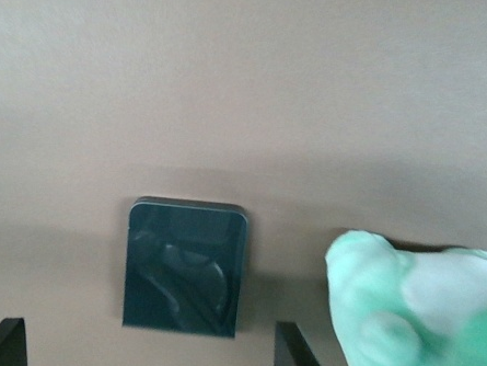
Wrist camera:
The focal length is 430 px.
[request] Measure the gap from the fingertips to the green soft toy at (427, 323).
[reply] 10.9 cm
